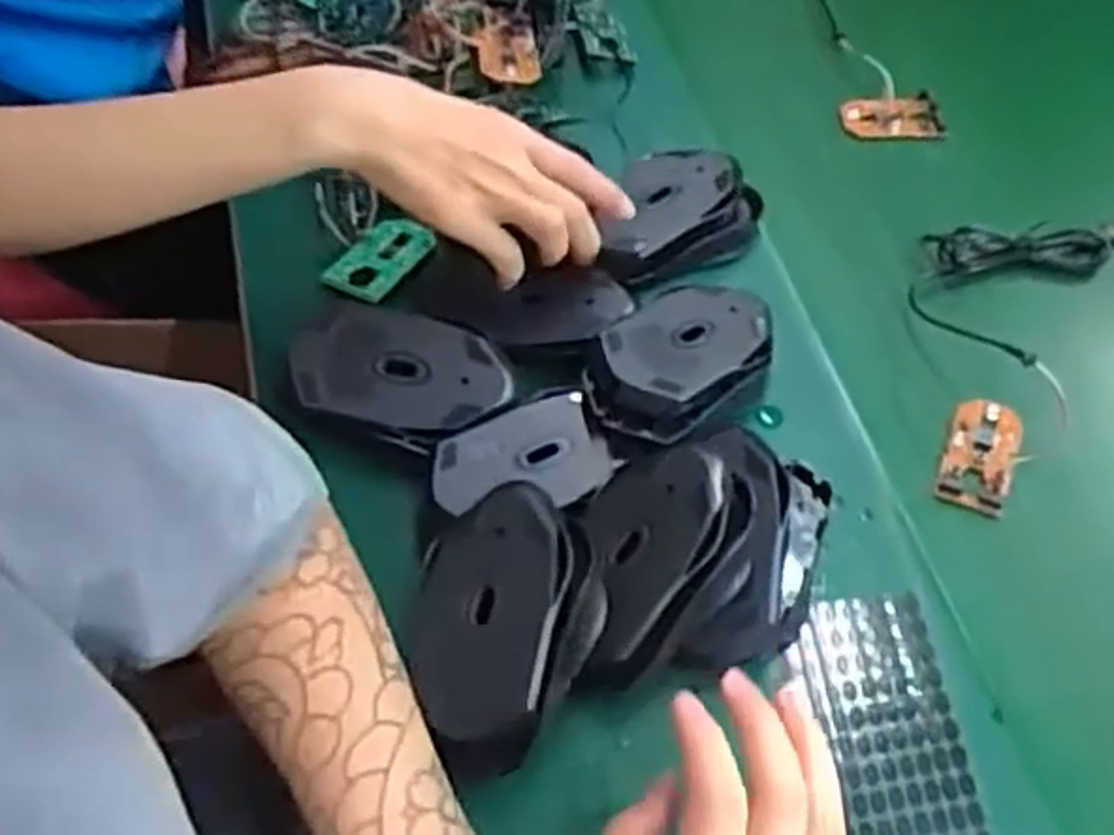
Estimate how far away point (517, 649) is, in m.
0.443
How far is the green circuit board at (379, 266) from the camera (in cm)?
61.4
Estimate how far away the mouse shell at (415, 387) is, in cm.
53.7
